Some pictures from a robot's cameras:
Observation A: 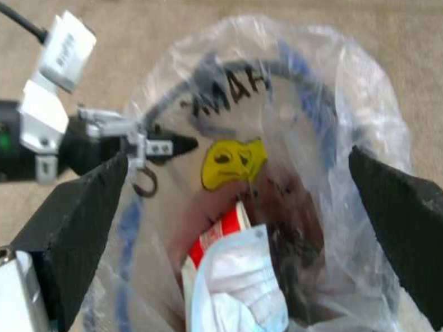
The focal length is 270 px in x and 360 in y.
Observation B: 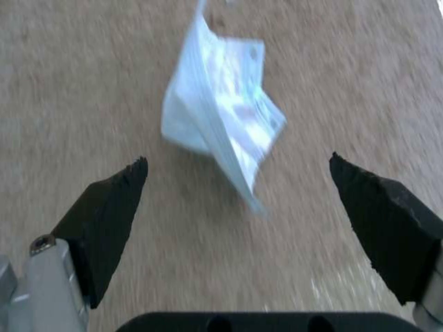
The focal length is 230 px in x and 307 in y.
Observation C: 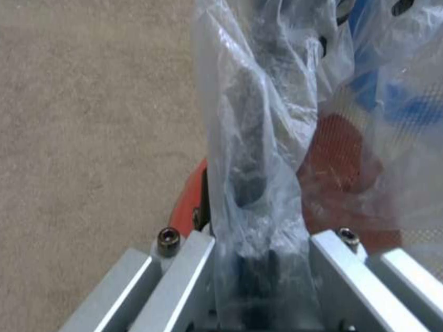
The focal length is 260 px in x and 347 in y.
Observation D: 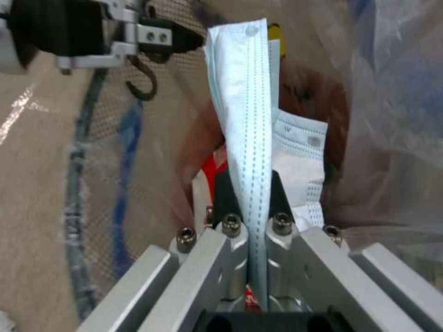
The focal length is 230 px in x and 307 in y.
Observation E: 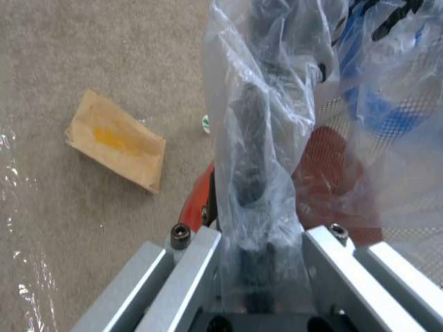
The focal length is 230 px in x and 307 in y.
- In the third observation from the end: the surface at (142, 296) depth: 0.078 m
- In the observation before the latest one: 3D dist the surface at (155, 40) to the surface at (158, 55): 0.012 m
